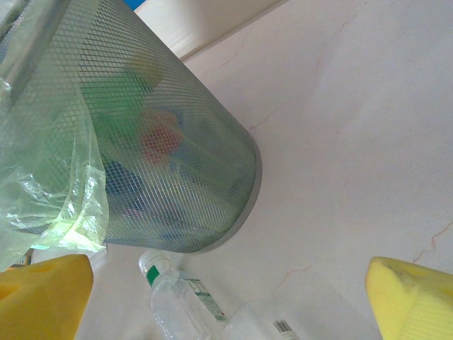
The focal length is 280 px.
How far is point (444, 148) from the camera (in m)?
0.258
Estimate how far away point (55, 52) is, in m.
0.154
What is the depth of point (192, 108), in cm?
27.1
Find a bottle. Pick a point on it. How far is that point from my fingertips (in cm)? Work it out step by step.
Where the fingertips would meet: at (229, 269), depth ~ 9.4 cm
Bottle: at (186, 312), depth ~ 30.2 cm
Forward = object depth - fingertip depth = 30.2 - 9.4 = 20.8 cm
Right of the fingertips ~ -4.4 cm
Down from the fingertips ~ 12.2 cm
Distance = sqrt(forward**2 + right**2 + down**2) = sqrt(20.8**2 + (-4.4)**2 + 12.2**2) = 24.5 cm
